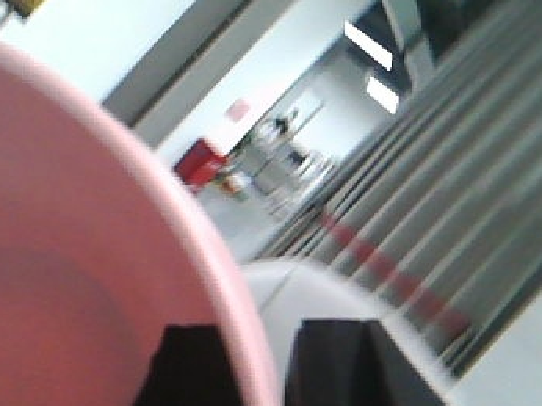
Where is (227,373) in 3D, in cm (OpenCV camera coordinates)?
(-0.6, 2.3, 10.6)

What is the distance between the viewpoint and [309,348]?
0.110 meters

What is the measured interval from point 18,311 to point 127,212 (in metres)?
0.039

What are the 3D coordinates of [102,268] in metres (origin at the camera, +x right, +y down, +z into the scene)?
(-0.033, 0.013, 0.151)

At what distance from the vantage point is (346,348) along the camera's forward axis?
0.111 m

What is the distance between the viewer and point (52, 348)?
0.518 feet

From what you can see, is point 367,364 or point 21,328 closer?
point 367,364

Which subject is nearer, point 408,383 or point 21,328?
point 408,383

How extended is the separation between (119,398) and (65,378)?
0.48 inches

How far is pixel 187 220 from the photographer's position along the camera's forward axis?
10.9 cm

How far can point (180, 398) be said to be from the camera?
101 mm

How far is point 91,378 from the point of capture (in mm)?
157

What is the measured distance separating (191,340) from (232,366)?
0.035ft

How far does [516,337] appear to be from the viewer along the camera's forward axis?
9.719ft

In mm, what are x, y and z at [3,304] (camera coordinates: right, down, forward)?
(-54, 21, 157)

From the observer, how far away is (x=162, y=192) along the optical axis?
11.0 centimetres

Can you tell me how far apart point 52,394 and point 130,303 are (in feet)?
0.085

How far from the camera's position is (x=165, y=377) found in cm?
10.6

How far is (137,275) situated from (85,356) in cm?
2.4

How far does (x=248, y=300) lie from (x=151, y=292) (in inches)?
1.56
